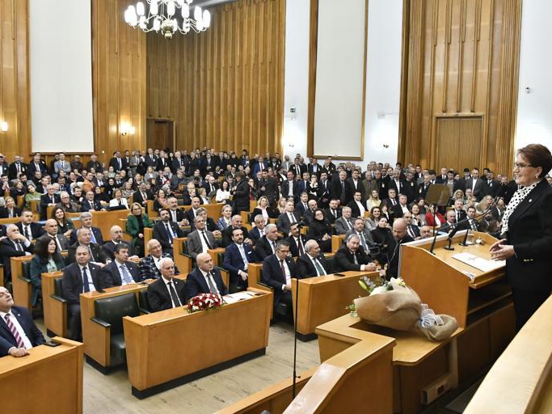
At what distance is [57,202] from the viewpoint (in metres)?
10.0

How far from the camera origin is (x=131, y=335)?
444 centimetres

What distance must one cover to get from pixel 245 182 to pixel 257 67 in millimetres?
8283

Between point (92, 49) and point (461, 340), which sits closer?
point (461, 340)

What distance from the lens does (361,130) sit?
1583 centimetres

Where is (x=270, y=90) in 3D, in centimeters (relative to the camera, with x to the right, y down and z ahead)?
(-18, -375, 1800)

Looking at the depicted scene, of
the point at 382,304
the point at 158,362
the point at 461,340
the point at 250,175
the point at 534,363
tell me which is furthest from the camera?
the point at 250,175

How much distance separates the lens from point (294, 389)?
2.81m

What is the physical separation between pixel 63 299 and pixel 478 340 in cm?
378

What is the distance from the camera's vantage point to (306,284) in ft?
18.1

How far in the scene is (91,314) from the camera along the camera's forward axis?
494cm

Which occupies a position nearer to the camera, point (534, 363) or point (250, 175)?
point (534, 363)

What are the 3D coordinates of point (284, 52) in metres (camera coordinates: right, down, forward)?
(0.28, -4.80, 17.34)

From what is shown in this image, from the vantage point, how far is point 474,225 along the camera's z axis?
27.9ft

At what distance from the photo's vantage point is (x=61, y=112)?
15.4m

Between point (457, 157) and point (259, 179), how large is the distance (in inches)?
209

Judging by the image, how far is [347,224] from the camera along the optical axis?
351 inches

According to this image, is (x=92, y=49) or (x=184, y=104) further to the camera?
(x=184, y=104)

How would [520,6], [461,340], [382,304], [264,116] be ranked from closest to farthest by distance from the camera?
1. [382,304]
2. [461,340]
3. [520,6]
4. [264,116]

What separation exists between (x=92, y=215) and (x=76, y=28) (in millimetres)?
8310

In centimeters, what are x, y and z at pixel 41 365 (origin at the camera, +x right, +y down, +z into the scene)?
(-154, 104, 367)

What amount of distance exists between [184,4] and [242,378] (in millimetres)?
8352

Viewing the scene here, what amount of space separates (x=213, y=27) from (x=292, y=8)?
368cm
